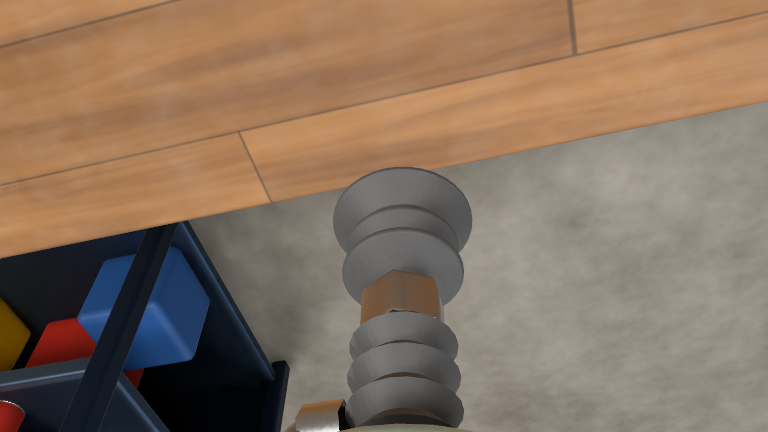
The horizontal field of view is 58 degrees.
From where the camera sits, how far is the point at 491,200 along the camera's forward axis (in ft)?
5.87

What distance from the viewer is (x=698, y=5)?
1.986 ft

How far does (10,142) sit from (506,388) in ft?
6.13

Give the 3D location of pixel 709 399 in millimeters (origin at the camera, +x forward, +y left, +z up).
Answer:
(2297, -1075, -606)

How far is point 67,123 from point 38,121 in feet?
0.09

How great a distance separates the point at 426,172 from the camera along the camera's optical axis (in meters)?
0.12

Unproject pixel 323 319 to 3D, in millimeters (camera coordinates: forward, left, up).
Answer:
(2084, 181, -310)

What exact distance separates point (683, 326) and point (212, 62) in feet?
6.02

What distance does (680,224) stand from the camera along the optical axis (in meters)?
1.83

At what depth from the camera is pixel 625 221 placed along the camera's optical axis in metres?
1.82

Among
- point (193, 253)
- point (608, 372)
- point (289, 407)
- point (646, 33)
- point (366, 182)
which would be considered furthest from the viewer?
point (289, 407)

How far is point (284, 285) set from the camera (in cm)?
199.6

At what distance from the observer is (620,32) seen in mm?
622

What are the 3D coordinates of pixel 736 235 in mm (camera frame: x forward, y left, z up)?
(1847, -936, -52)

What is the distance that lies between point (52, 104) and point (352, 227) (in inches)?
25.70

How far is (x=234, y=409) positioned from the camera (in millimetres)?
2133

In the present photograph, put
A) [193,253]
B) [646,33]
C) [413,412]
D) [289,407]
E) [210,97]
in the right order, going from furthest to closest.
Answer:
[289,407] > [193,253] > [210,97] > [646,33] > [413,412]

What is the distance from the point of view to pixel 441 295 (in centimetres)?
11.5

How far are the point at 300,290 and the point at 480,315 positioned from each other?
53.6cm

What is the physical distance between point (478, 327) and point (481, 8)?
1584mm

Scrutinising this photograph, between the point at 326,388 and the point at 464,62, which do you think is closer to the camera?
the point at 464,62

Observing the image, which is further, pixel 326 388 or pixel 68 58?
pixel 326 388

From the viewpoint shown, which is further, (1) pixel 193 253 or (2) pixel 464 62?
(1) pixel 193 253
